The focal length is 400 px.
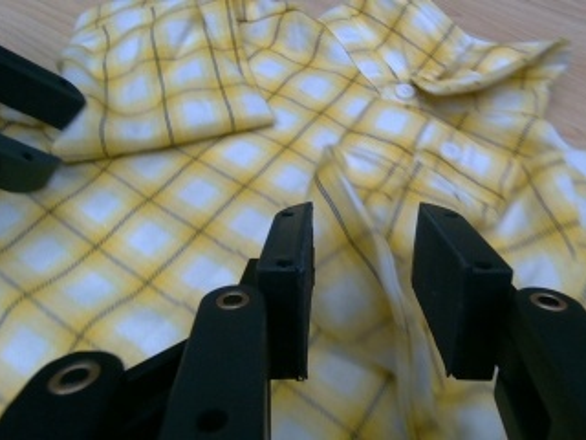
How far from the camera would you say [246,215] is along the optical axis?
0.180 m

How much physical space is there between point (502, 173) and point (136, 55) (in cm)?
19.5

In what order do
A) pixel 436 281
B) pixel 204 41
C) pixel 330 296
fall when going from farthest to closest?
pixel 204 41, pixel 330 296, pixel 436 281

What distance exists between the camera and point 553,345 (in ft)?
0.188

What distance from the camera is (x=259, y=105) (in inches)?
8.15

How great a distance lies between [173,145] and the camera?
0.204m

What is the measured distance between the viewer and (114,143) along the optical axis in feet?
0.632

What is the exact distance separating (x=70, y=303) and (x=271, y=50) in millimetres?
174

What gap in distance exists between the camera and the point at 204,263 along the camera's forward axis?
0.549 ft

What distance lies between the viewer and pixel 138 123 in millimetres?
196

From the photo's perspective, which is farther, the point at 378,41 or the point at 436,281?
the point at 378,41

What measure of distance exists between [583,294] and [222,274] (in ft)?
0.463

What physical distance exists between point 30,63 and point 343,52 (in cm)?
15.5

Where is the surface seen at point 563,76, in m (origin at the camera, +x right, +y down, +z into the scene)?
(0.163, -0.087, 0.226)

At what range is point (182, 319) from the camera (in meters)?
0.150

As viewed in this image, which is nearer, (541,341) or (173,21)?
(541,341)

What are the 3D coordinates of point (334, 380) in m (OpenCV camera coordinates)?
(0.015, 0.057, 0.141)

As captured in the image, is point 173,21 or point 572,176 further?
point 173,21

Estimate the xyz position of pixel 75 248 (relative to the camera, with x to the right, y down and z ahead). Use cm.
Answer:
(-9.1, 1.2, 17.5)

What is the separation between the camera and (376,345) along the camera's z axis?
0.454 ft

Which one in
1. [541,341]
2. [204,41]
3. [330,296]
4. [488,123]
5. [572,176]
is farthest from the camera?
[204,41]

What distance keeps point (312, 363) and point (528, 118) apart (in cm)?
15.2

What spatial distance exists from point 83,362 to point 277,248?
3.9 cm
